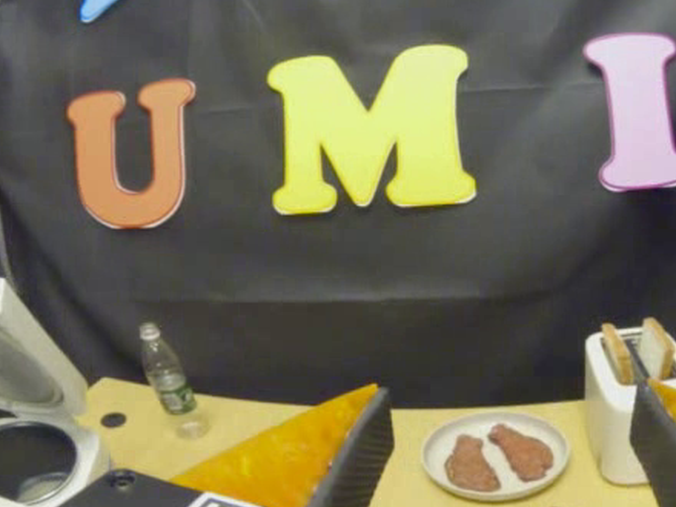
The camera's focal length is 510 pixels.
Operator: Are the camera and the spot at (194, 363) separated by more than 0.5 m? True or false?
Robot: True.
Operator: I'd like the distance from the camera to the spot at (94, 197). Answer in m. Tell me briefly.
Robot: The depth is 0.935 m.
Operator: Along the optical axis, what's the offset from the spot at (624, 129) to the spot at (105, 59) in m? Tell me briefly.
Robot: It's 0.189 m farther away.
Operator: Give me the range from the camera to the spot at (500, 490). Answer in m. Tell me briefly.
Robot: 0.537 m from the camera.
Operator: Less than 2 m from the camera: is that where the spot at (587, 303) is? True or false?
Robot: True.
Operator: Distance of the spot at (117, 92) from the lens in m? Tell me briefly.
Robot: Approximately 0.888 m.
